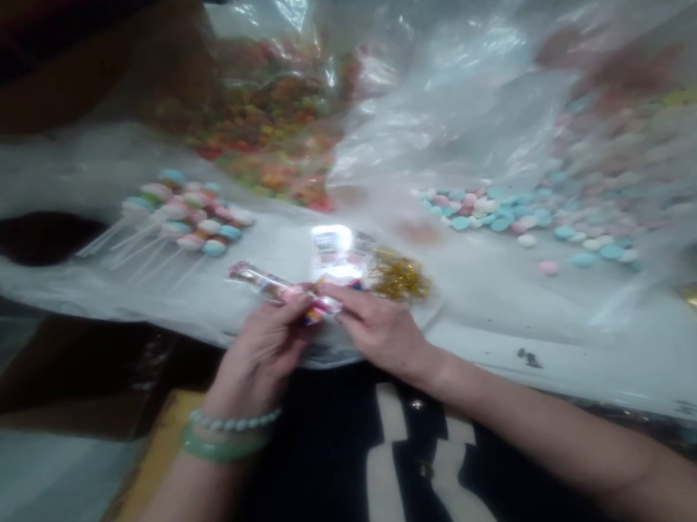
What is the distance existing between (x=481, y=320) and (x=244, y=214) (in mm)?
407

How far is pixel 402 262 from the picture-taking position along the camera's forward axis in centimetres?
33.3

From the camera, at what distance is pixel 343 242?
0.37 meters

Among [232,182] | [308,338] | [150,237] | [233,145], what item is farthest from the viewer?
[233,145]

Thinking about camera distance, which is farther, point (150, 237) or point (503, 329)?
point (150, 237)

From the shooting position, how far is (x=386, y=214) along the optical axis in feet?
1.24

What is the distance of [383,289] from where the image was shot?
344 mm

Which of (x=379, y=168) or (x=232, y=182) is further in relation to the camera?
(x=232, y=182)

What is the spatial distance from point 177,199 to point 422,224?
0.35 metres

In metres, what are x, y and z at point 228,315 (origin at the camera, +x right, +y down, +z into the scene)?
(-0.140, 0.084, 0.302)

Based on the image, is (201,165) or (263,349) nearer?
(263,349)

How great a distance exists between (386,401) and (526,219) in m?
0.40

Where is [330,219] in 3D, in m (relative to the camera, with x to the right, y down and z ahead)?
(-0.026, -0.086, 0.384)

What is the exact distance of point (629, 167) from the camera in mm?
328

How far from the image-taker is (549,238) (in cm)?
37.0

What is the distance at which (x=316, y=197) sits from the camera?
39.5 cm

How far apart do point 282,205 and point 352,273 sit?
0.19 metres

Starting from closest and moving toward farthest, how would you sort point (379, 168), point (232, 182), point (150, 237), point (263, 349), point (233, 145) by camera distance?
point (379, 168) → point (263, 349) → point (150, 237) → point (232, 182) → point (233, 145)

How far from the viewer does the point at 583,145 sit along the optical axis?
33.0cm

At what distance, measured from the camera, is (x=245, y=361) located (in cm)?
22.7

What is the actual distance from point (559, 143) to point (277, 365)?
1.733 feet

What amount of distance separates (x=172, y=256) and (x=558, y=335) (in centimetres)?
54.3

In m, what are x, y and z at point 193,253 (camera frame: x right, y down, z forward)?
(-0.224, -0.014, 0.379)
